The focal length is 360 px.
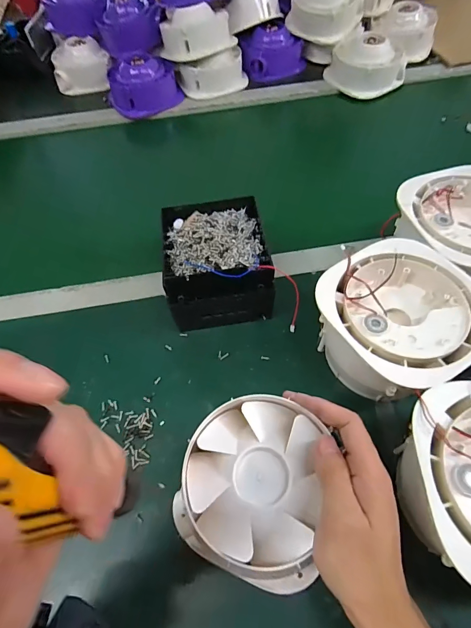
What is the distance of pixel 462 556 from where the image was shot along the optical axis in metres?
0.218

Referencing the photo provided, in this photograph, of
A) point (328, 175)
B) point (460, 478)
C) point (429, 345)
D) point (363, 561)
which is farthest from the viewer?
point (328, 175)

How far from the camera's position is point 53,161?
31.90 inches

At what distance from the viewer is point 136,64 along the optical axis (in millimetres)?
679

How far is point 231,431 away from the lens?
286 millimetres

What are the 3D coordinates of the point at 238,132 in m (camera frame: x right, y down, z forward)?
(0.010, -0.563, 1.109)

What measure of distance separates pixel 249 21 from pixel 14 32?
0.533m

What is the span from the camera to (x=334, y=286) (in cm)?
33.5

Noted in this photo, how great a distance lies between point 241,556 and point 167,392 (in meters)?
0.185

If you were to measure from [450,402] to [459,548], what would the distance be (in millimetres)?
97

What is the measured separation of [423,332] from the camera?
307 millimetres

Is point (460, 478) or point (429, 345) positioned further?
point (429, 345)

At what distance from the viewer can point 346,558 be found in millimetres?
206

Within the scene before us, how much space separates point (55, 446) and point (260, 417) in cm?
19.4

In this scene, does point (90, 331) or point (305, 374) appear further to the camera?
point (90, 331)

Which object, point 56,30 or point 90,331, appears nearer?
point 90,331

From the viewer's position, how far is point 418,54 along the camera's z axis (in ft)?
2.531

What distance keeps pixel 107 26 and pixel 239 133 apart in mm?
476

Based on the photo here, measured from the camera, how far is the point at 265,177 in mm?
1183

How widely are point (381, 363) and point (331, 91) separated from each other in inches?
26.12

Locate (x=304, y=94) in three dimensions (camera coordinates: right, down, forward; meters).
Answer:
(0.138, -0.443, 0.720)

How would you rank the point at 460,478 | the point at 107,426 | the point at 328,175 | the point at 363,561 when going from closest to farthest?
the point at 363,561 < the point at 460,478 < the point at 107,426 < the point at 328,175

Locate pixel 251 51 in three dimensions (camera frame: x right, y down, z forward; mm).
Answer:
(33, -553, 754)
